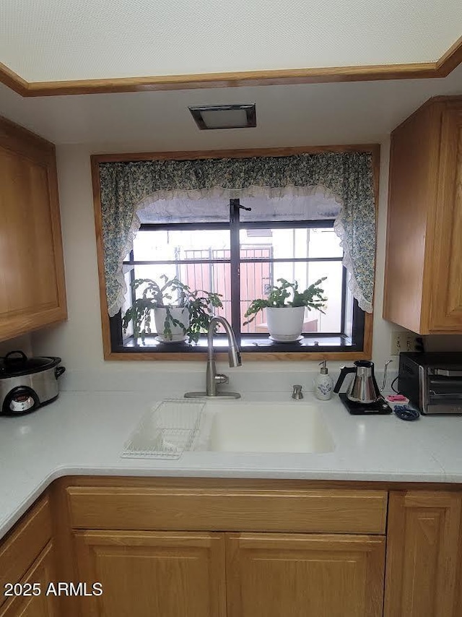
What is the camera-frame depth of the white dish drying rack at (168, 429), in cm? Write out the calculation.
Edge pixels: (123, 456), (204, 402)
True size across the view: about 44.3 cm
Size in the image = sqrt((204 - 123)^2 + (456 - 402)^2) = 97 px
Focal length: about 350 px
Distance = focal length * true size / size in the image = 350 * 44.3 / 97 = 159.8 cm
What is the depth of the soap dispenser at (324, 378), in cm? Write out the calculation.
Edge pixels: (325, 360), (320, 400)
True size across the view: about 18.8 cm
Size in the image = sqrt((325 - 320)^2 + (400 - 360)^2) = 40 px
Distance = focal length * true size / size in the image = 350 * 18.8 / 40 = 164.5 cm
